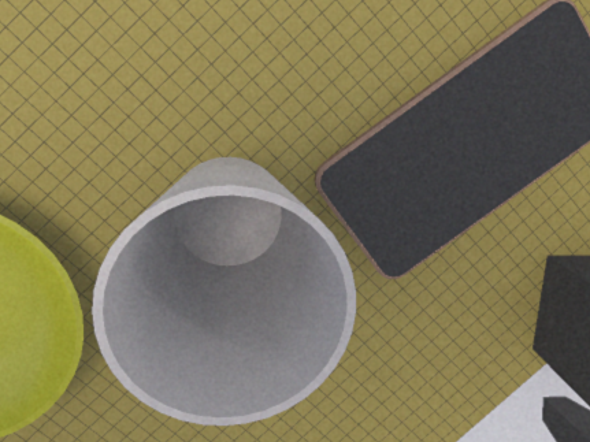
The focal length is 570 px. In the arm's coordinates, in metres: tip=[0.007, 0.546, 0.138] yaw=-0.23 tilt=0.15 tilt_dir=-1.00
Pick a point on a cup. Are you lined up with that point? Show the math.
Cup: at (225, 299)
Where the gripper would land: (237, 184)
Error right in the picture ≈ -0.009 m
Error up in the picture ≈ -0.045 m
Picture right, in the arm's axes = (cos(yaw), sin(yaw)) = (cos(-0.23), sin(-0.23)) = (0.974, -0.228)
Picture up, in the arm's axes = (-sin(yaw), cos(yaw)) = (0.228, 0.974)
Move = error right · picture right + error up · picture up = -0.009 · (0.974, -0.228) + (-0.045) · (0.228, 0.974) = (-0.019, -0.042) m
Target = tip + move = (0.007, 0.546) + (-0.019, -0.042) = (-0.012, 0.504) m
Distance to move = √((-0.019)² + (-0.042)²) = 0.046 m
Lined up (within 0.02 m)? 0.046 ≥ 0.02, so no
